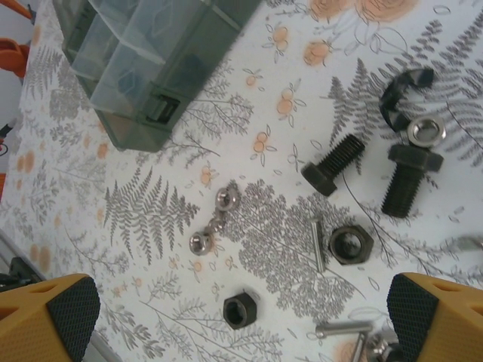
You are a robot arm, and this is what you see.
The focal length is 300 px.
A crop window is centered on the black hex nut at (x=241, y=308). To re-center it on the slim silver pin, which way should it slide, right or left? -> right
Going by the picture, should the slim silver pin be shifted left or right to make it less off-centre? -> left
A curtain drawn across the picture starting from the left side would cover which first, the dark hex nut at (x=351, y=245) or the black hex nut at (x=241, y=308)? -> the black hex nut
